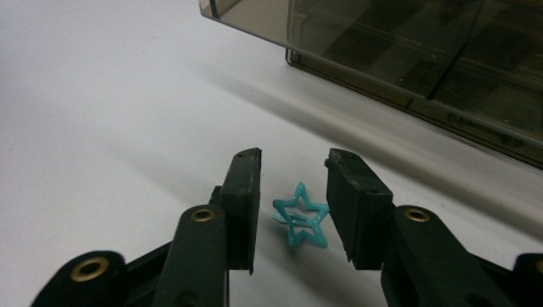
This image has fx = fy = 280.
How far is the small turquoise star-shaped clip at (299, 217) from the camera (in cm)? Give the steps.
Real size: about 2.7 cm
Endpoints: (299, 245), (301, 182)
Size in pixels = sqrt((301 - 299)^2 + (245 - 182)^2) = 63 px
Distance = focal length * real size / size in pixels = 280 * 2.7 / 63 = 12.0 cm
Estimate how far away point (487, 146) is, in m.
0.15
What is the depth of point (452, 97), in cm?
6.9
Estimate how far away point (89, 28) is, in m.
0.21
